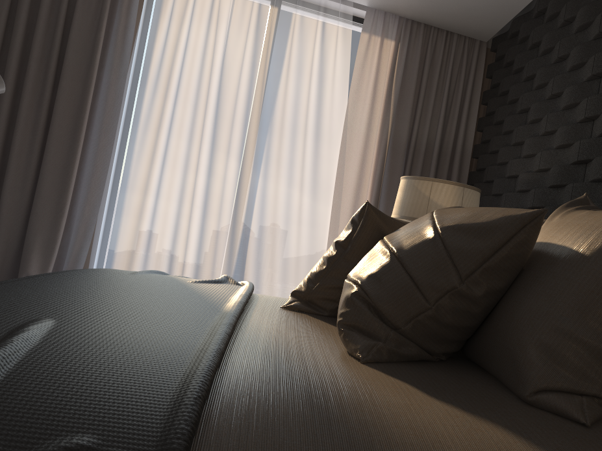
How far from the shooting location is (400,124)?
407cm

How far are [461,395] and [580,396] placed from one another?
0.73 feet

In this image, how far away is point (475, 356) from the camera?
135 centimetres

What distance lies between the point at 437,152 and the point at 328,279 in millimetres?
2547

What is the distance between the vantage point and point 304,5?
3.96 meters

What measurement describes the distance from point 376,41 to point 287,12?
2.16ft

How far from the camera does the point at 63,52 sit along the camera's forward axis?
369 cm

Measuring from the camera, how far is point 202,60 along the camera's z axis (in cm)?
383

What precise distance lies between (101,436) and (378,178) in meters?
3.41

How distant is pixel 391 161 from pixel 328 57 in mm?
851

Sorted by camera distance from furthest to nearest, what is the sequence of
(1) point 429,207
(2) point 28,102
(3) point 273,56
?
1. (3) point 273,56
2. (2) point 28,102
3. (1) point 429,207

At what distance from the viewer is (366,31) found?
159 inches

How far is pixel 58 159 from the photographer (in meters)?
3.58

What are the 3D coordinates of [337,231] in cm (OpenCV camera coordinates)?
(26, 5, 403)

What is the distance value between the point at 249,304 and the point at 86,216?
2.18 metres

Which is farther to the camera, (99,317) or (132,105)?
(132,105)

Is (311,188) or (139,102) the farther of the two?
(311,188)

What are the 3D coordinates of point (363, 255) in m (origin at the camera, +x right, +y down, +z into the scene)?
(0.19, 0.09, 1.71)

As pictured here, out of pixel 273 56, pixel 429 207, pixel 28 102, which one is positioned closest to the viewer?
pixel 429 207

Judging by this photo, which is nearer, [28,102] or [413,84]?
[28,102]

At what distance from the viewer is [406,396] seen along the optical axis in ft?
3.26

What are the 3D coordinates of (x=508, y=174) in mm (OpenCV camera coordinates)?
(1229, -304, 3276)

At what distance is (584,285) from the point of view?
3.56 ft
